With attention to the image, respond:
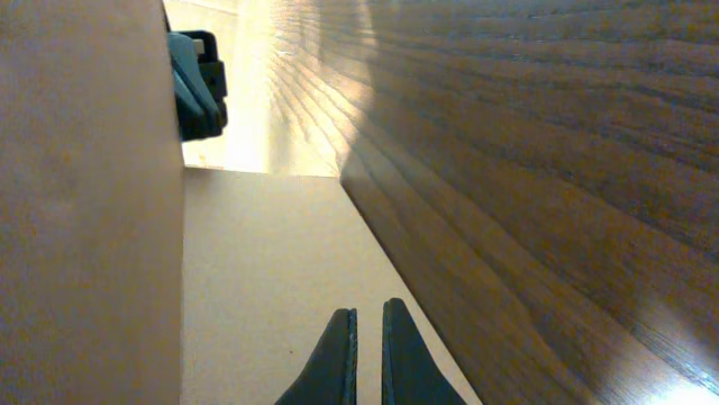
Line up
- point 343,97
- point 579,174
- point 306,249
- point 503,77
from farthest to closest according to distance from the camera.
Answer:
point 343,97 > point 306,249 > point 503,77 > point 579,174

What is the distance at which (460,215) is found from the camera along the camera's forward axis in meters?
0.142

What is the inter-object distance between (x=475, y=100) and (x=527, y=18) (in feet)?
0.101

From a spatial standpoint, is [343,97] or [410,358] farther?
[343,97]

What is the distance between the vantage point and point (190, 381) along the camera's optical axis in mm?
112

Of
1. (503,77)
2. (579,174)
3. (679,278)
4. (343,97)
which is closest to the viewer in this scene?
(679,278)

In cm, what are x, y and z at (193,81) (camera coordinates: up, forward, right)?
(6.5, 19.9, -8.9)

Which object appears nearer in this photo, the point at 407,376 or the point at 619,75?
the point at 407,376

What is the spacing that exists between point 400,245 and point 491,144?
72mm

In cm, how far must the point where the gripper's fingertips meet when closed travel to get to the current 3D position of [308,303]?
5.7

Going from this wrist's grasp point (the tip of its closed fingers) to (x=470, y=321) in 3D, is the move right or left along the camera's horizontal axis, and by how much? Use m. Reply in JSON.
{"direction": "right", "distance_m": 0.043}

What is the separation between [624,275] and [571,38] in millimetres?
66

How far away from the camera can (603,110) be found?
0.308ft

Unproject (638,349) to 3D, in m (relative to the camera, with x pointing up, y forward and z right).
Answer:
(-0.035, 0.086, 0.067)

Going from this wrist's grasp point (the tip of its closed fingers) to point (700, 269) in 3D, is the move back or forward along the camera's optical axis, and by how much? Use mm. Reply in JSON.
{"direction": "back", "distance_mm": 19}

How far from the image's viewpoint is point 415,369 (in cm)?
6.1

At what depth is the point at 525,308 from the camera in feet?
0.376

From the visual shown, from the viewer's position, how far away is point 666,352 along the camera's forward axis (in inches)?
3.18

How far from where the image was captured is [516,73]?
11.9 centimetres

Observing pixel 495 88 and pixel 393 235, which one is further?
pixel 393 235

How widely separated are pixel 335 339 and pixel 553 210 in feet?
0.245

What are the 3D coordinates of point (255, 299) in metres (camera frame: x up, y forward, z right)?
(-0.039, 0.144, -0.040)

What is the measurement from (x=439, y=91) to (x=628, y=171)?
0.083 m

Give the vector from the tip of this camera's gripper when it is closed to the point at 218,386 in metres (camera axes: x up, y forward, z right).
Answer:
(-0.022, 0.017, -0.042)

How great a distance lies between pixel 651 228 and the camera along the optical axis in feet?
0.275

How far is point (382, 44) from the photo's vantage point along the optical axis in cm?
20.1
